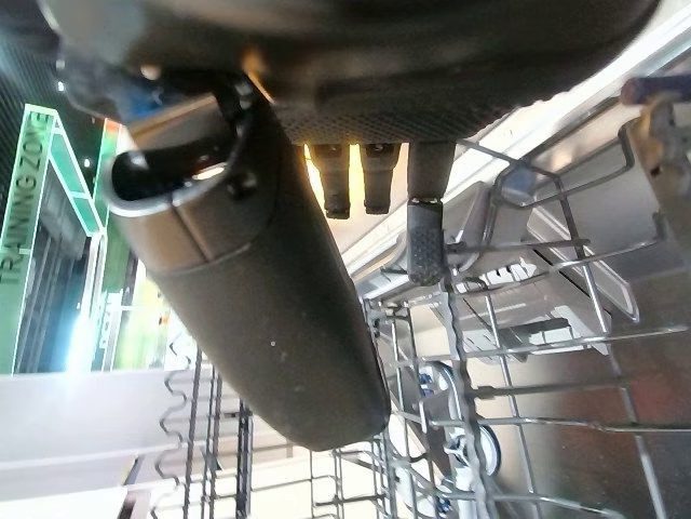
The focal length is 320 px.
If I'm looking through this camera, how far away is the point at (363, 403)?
9.7 centimetres

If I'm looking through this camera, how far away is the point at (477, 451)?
13.8 centimetres

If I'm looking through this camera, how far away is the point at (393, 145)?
12.0 centimetres

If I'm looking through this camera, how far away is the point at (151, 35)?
4.2 centimetres

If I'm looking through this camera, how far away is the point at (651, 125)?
15.1 centimetres

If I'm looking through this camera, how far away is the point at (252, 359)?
7.3 centimetres

